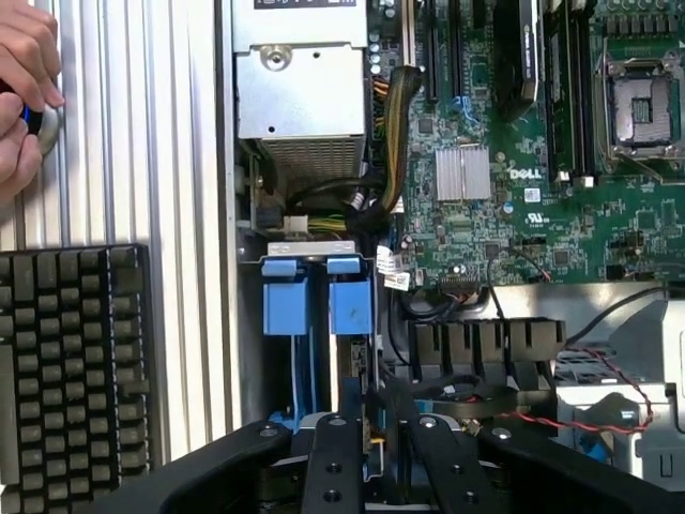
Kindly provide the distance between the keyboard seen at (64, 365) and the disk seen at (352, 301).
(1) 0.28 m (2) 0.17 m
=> 1
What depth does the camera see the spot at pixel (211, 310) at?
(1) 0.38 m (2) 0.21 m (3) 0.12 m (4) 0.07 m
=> 1
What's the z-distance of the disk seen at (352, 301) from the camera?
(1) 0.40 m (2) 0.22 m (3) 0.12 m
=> 2
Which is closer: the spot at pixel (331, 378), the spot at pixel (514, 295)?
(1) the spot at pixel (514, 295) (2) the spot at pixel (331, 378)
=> 2
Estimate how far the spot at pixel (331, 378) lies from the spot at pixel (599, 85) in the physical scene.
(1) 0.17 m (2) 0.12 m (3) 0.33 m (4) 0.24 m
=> 3
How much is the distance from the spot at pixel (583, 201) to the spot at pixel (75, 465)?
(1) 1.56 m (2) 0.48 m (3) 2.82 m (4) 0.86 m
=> 2
